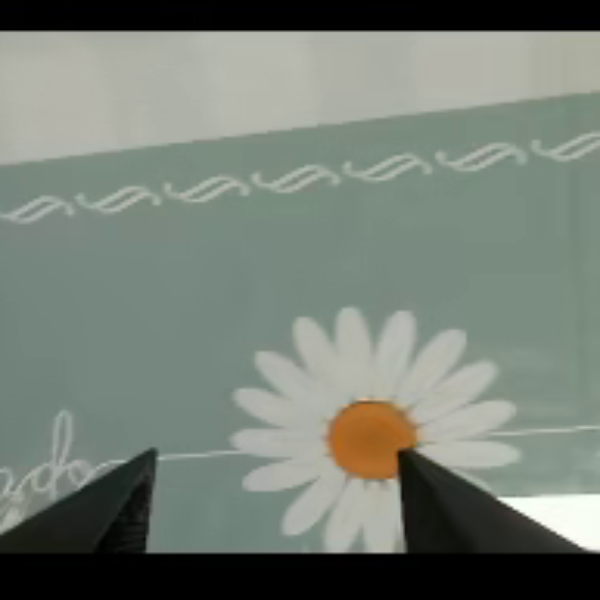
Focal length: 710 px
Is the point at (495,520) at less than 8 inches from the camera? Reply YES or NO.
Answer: YES
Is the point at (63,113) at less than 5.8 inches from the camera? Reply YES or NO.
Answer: NO
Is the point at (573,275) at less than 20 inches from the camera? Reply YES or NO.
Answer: YES
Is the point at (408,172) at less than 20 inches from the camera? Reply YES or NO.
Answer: YES
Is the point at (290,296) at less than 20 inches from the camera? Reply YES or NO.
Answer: YES
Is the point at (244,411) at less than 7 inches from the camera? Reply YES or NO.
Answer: NO
